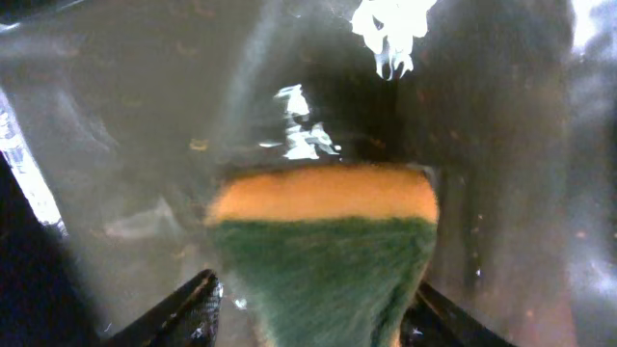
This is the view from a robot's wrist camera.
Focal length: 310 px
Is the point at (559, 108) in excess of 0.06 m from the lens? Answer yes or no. yes
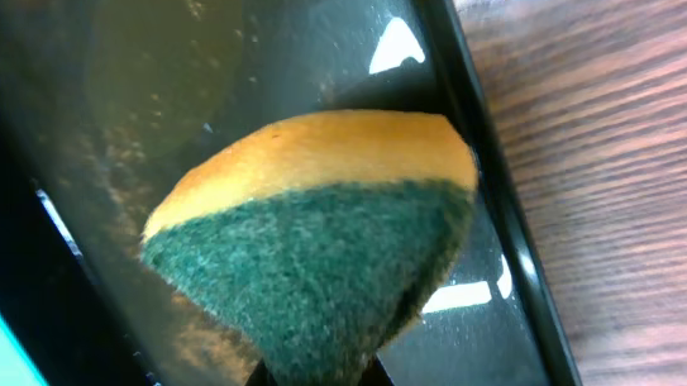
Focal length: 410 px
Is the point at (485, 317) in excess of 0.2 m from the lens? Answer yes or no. no
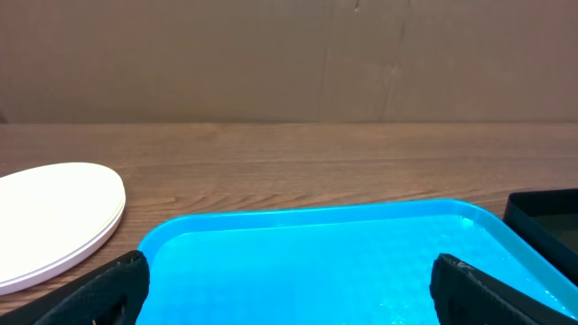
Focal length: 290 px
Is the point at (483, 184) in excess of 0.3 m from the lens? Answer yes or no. yes
